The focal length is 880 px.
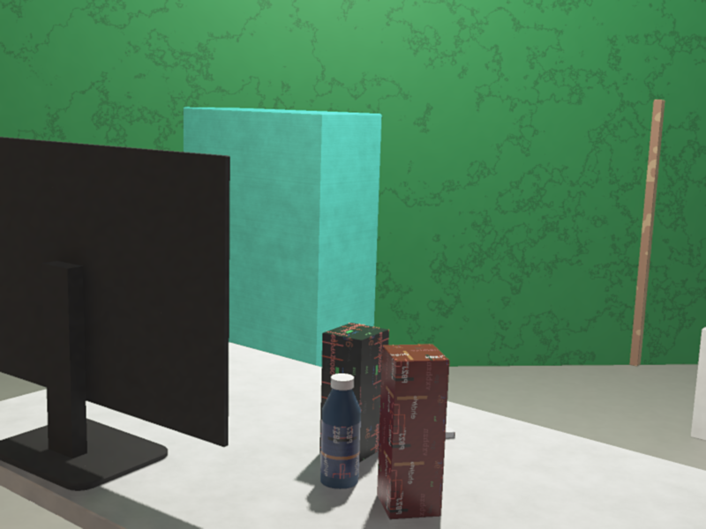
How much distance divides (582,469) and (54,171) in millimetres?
855

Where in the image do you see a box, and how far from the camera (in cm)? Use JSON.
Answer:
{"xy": [412, 430], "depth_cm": 108.6}

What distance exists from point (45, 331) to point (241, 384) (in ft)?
1.485

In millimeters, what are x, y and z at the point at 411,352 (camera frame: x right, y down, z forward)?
(73, 110, 1107)

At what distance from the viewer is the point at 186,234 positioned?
1.081 metres

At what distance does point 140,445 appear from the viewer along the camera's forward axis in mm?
1285

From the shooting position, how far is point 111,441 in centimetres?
129.8

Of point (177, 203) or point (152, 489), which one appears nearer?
point (177, 203)

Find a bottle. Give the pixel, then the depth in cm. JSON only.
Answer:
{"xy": [341, 435], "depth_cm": 117.1}

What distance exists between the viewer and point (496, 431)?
1412mm

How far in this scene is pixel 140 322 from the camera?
115.1 centimetres

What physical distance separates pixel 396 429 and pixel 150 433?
462mm

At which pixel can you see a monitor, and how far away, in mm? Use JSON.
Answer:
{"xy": [113, 300], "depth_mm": 1177}

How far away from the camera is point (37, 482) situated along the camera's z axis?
1.176 metres

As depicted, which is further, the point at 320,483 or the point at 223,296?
the point at 320,483

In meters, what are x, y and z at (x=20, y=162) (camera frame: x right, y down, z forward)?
(-0.472, -0.145, 1.256)

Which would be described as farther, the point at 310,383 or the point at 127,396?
the point at 310,383

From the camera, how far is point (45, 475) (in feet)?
3.874

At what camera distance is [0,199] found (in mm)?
1296

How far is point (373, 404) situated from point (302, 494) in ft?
0.602
